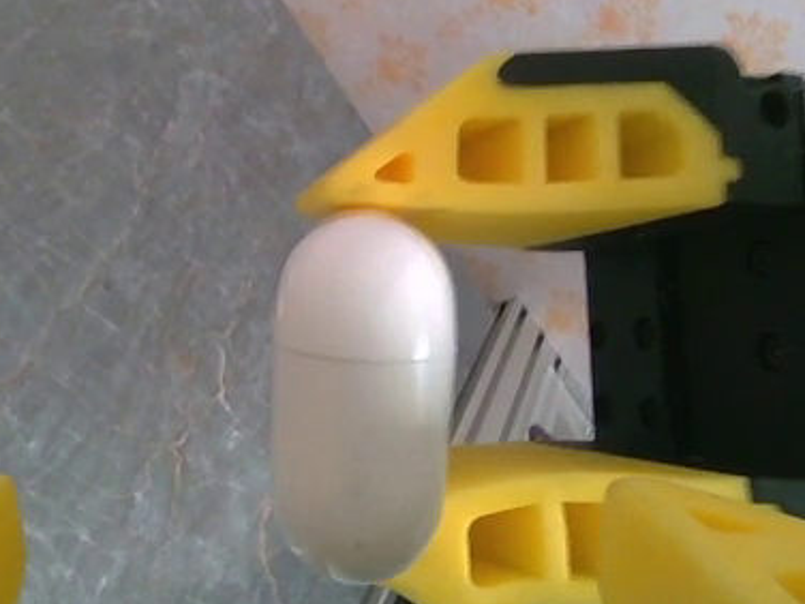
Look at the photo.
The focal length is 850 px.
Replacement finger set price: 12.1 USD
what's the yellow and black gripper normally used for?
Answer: Grasping and holding objects
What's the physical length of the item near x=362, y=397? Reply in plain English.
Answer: Somewhere around 4.2 centimeters.
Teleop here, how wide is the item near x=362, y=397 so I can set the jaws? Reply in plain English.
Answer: I'd say 2.1 centimeters.
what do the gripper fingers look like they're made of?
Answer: They look like they're made of flexible plastic or rubber.
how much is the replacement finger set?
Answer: The replacement finger set is 12.1 USD.
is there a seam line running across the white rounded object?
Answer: Yes, a thin seam line runs across it.
